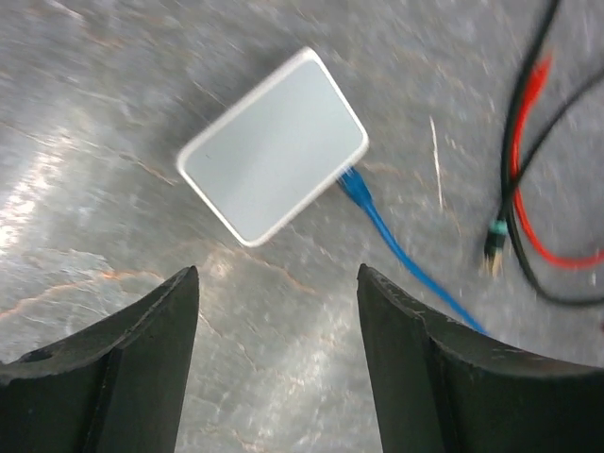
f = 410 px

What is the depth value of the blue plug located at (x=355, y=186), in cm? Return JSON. {"answer_cm": 27.0}
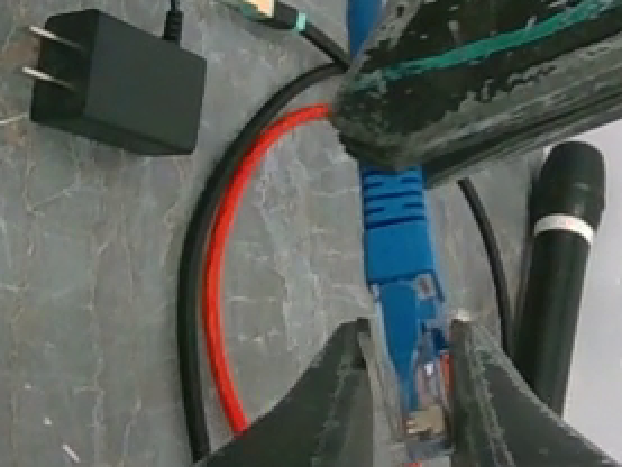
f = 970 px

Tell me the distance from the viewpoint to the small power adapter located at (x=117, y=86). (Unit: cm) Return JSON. {"answer_cm": 31.3}
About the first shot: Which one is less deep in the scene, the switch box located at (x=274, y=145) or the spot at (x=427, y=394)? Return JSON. {"answer": "spot at (x=427, y=394)"}
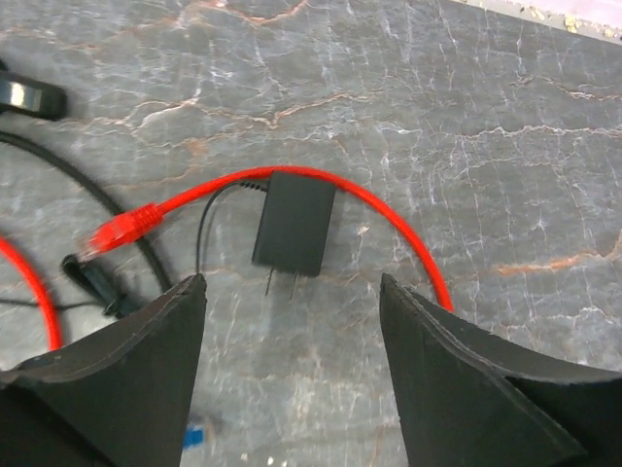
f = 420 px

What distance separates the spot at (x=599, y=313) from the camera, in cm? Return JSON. {"answer_cm": 25.0}
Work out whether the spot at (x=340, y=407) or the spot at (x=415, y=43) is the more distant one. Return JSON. {"answer": "spot at (x=415, y=43)"}
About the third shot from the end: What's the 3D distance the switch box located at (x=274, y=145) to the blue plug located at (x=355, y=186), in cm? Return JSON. {"answer_cm": 6.5}
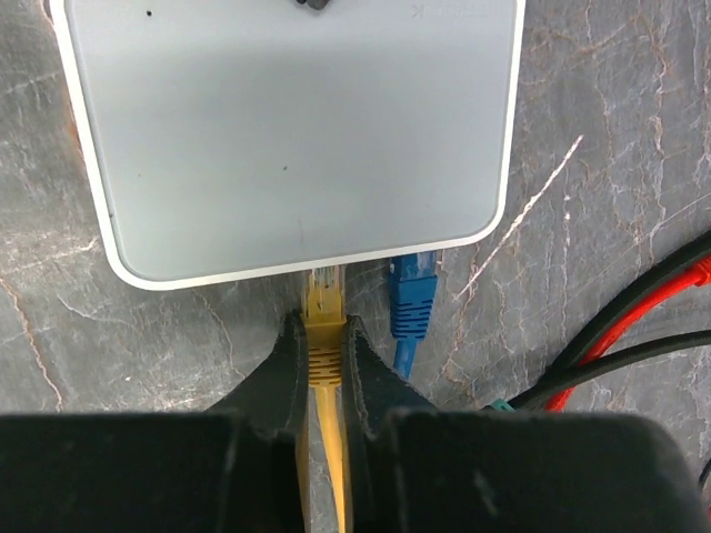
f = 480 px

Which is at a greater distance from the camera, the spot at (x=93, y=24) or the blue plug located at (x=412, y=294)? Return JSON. {"answer": "blue plug located at (x=412, y=294)"}
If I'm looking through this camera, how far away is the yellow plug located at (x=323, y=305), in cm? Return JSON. {"answer_cm": 13.6}
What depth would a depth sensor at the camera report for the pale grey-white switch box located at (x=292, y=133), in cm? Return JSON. {"answer_cm": 10.9}
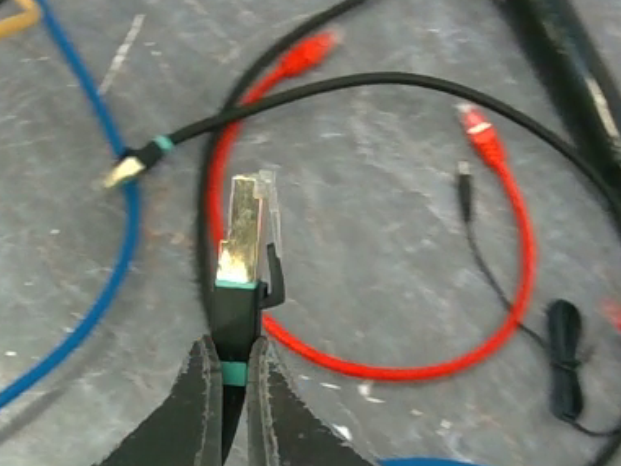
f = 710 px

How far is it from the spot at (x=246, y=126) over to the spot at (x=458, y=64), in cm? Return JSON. {"answer_cm": 14.5}
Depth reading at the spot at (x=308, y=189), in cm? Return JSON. {"answer_cm": 37.9}
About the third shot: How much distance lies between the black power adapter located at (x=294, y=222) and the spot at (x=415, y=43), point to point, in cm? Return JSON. {"answer_cm": 14.5}
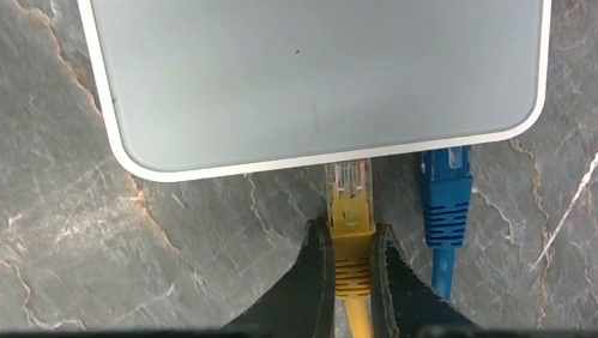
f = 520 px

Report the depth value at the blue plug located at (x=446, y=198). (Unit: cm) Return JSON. {"answer_cm": 14.1}
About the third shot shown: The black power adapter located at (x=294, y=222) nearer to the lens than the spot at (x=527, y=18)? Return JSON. {"answer": true}
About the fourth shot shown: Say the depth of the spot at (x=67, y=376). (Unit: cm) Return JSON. {"answer_cm": 13.4}
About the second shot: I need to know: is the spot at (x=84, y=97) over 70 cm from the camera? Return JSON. {"answer": false}
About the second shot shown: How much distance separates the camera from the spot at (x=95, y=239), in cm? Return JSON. {"answer_cm": 32.9}
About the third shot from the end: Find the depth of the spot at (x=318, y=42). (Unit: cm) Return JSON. {"answer_cm": 10.4}
